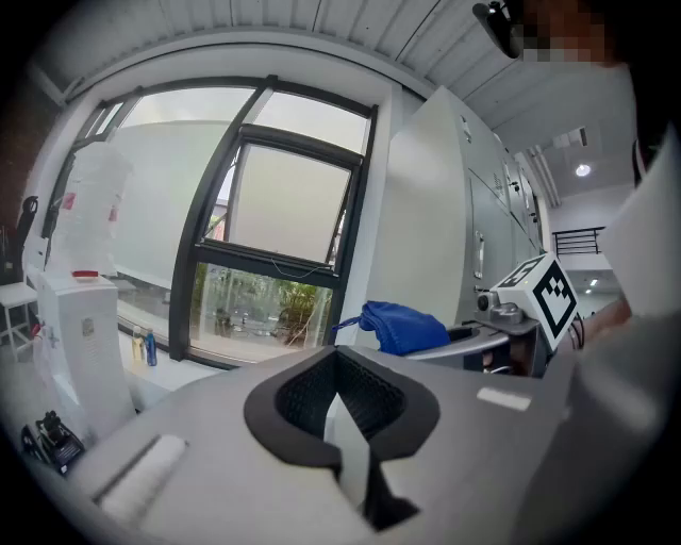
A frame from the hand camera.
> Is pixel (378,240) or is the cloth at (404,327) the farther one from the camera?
pixel (378,240)
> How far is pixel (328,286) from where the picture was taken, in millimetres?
948
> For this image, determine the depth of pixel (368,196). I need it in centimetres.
91.1
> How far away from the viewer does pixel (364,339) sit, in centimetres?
62.6
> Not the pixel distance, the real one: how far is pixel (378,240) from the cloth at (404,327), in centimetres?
58.3
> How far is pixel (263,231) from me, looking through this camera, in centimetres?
106.7
